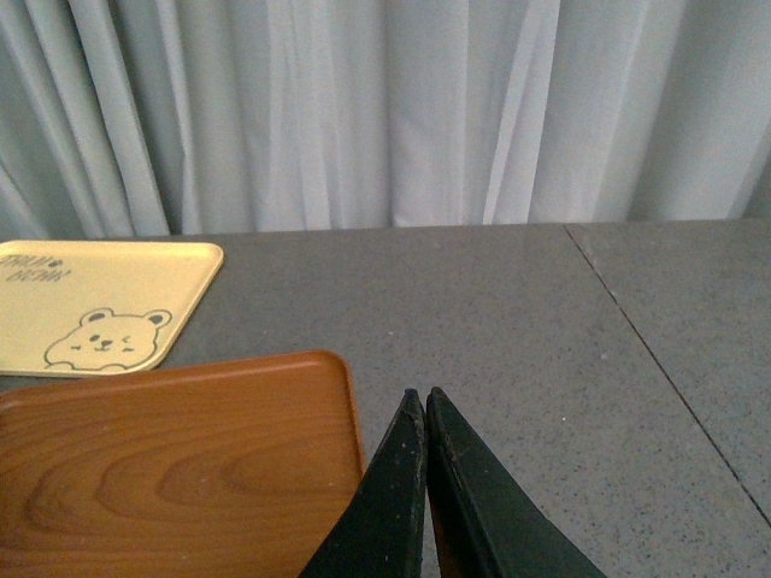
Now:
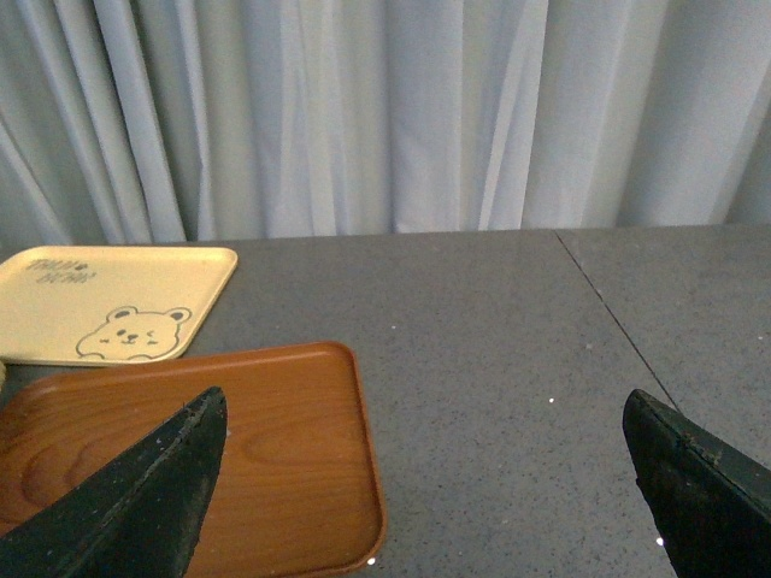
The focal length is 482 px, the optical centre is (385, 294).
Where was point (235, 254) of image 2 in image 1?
[221, 250]
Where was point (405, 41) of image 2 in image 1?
[405, 18]
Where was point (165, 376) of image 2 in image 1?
[141, 388]
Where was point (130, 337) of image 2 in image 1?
[104, 344]
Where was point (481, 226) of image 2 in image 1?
[485, 220]
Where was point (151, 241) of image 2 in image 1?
[131, 234]
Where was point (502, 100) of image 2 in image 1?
[511, 84]
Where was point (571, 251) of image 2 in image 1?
[582, 247]
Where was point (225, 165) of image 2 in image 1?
[210, 154]
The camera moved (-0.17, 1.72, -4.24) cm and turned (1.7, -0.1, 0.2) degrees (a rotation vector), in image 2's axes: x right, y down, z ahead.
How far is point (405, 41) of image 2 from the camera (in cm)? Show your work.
In image 1: (405, 18)
Lens distortion: small
Corrected for the turn = (405, 18) rotated by (-1.7, 0.1, -0.2) degrees = (405, 37)
Shift in y = 37 - 41 = -4 px, too small to triangulate
Depth: about 54.4 cm
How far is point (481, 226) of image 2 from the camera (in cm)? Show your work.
In image 1: (485, 220)
Lens distortion: small
Corrected for the turn = (485, 220) rotated by (-1.7, 0.1, -0.2) degrees = (485, 234)
Shift in y = 234 - 226 = 8 px, too small to triangulate
Depth: about 68.9 cm
